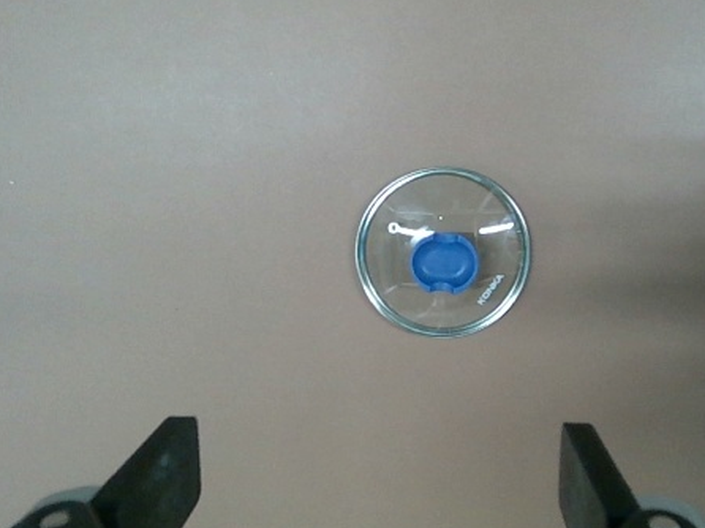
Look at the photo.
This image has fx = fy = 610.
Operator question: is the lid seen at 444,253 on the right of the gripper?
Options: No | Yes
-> Yes
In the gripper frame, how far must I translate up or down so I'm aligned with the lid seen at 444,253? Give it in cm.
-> Up: 0.5 cm.
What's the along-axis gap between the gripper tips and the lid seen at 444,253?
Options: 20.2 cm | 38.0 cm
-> 38.0 cm
